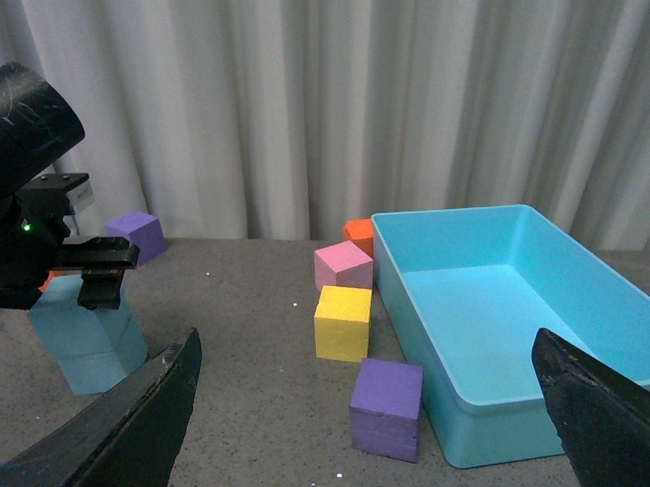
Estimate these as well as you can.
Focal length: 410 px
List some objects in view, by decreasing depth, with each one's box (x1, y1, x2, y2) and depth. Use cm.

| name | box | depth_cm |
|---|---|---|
| purple cube | [105, 211, 167, 265] | 63.7 |
| orange cube | [343, 218, 374, 258] | 61.3 |
| light blue plastic bin | [372, 206, 650, 468] | 57.0 |
| pink cube | [314, 240, 373, 291] | 53.0 |
| yellow cube | [314, 285, 372, 362] | 43.1 |
| light blue cube | [58, 318, 148, 395] | 41.1 |
| light blue cube | [28, 275, 132, 358] | 37.3 |
| purple cube | [349, 358, 424, 463] | 33.7 |

